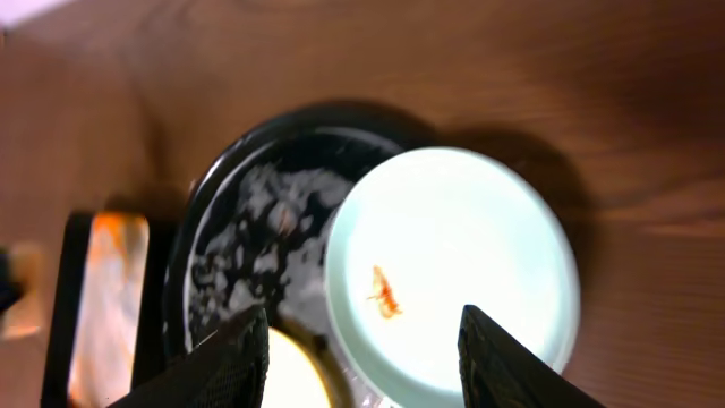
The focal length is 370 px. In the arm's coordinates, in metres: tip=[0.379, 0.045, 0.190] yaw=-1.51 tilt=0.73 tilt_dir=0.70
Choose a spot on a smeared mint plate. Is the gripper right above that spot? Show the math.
Smeared mint plate: pixel (453, 272)
Going straight down, the gripper lands at: (482, 285)
Offset right in the picture ≈ -0.020 m
Offset up in the picture ≈ 0.008 m
Picture right, in the arm's axes = (cos(yaw), sin(yaw)) = (cos(-1.51), sin(-1.51)) = (0.061, -0.998)
Picture up, in the arm's axes = (-sin(yaw), cos(yaw)) = (0.998, 0.061)
Move = offset right × picture right + offset up × picture up = -0.020 × (0.061, -0.998) + 0.008 × (0.998, 0.061) = (0.007, 0.020) m
New position = tip + move = (0.379, 0.045) + (0.007, 0.020) = (0.386, 0.065) m
Length of the move = √(0.007² + 0.020²) = 0.021 m
Lined up (within 0.02 m)? 0.021 ≥ 0.02, so no
